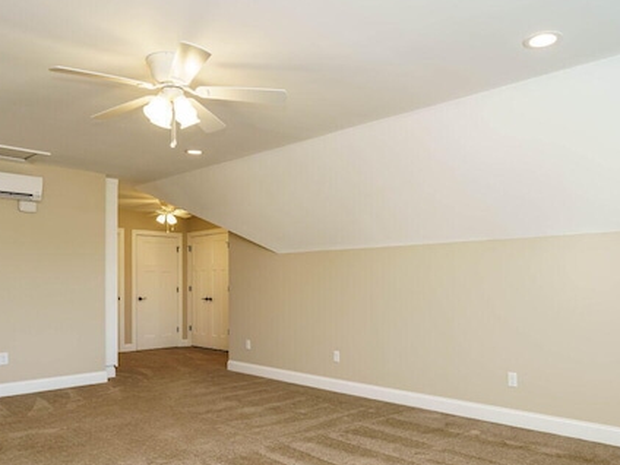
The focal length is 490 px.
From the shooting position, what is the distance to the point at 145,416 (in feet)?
14.9

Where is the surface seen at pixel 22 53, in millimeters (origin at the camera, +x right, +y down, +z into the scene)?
(-1695, -1045, 3010)

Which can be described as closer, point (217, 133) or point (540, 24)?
point (540, 24)

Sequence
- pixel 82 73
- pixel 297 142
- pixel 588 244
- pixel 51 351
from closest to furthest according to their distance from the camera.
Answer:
pixel 82 73 → pixel 588 244 → pixel 297 142 → pixel 51 351

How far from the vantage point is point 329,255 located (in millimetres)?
5899

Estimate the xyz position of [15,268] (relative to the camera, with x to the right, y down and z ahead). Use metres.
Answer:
(-3.32, 0.41, 5.54)

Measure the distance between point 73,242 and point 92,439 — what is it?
2.91 meters

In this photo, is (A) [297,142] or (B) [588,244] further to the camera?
(A) [297,142]

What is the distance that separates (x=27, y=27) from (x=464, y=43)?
7.78ft

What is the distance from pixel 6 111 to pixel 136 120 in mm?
997

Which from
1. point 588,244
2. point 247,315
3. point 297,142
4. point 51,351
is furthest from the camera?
point 247,315

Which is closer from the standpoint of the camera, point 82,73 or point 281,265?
point 82,73

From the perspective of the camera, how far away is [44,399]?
5130 mm

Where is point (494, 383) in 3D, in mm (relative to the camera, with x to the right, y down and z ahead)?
(1666, 1369, 4366)

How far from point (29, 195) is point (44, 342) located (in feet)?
5.60

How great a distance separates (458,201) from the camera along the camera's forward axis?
4358mm

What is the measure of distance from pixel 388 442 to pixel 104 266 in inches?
167

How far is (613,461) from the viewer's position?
3330mm

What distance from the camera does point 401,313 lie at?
5.13m

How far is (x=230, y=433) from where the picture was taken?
3976 millimetres

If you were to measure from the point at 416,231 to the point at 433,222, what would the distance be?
262 millimetres

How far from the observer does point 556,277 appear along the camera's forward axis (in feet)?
13.5

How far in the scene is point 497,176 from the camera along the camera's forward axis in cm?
397
